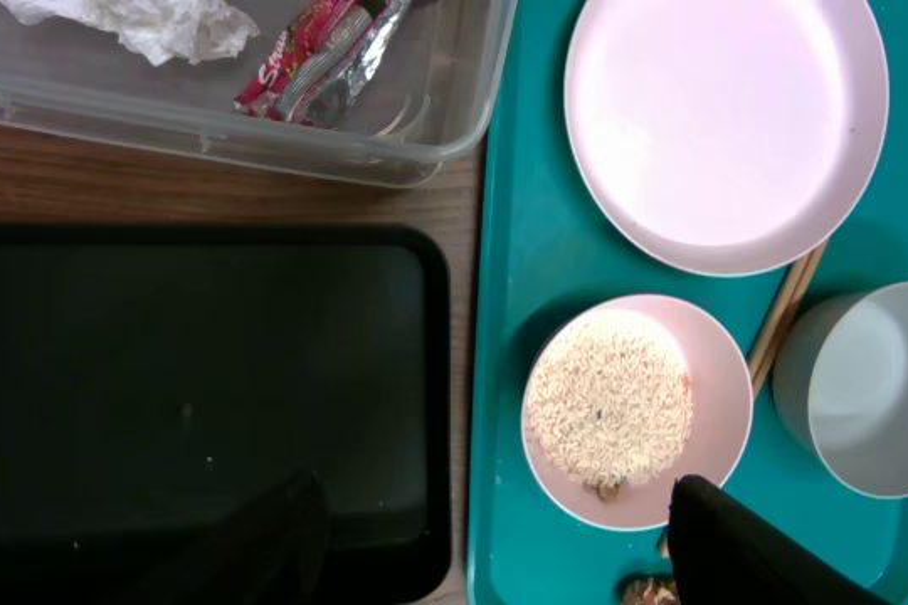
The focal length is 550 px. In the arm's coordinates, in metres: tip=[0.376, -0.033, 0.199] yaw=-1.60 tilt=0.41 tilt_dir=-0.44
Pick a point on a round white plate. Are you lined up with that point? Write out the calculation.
Round white plate: pixel (725, 93)
Spot straight below the gripper: (435, 337)
Offset right in the picture ≈ 0.163 m
Offset up in the picture ≈ 0.137 m
Picture right, in the arm's axes = (cos(yaw), sin(yaw)) = (cos(-1.60), sin(-1.60)) = (-0.029, -1.000)
Picture up, in the arm's axes = (-sin(yaw), cos(yaw)) = (1.000, -0.029)
Move = offset right × picture right + offset up × picture up = 0.163 × (-0.029, -1.000) + 0.137 × (1.000, -0.029) = (0.132, -0.167) m
Target = tip + move = (0.376, -0.033) + (0.132, -0.167) = (0.508, -0.200) m
Distance to move = √(0.132² + (-0.167)²) = 0.213 m
Lined up (within 0.02 m)? 0.213 ≥ 0.02, so no
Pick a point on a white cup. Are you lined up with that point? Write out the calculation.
White cup: pixel (886, 363)
Spot straight below the gripper: (435, 337)
Offset right in the picture ≈ 0.282 m
Offset up in the picture ≈ -0.021 m
Picture right, in the arm's axes = (cos(yaw), sin(yaw)) = (cos(-1.60), sin(-1.60)) = (-0.029, -1.000)
Picture up, in the arm's axes = (-sin(yaw), cos(yaw)) = (1.000, -0.029)
Move = offset right × picture right + offset up × picture up = 0.282 × (-0.029, -1.000) + (-0.021) × (1.000, -0.029) = (-0.029, -0.281) m
Target = tip + move = (0.376, -0.033) + (-0.029, -0.281) = (0.347, -0.314) m
Distance to move = √((-0.029)² + (-0.281)²) = 0.282 m
Lined up (within 0.02 m)? 0.282 ≥ 0.02, so no
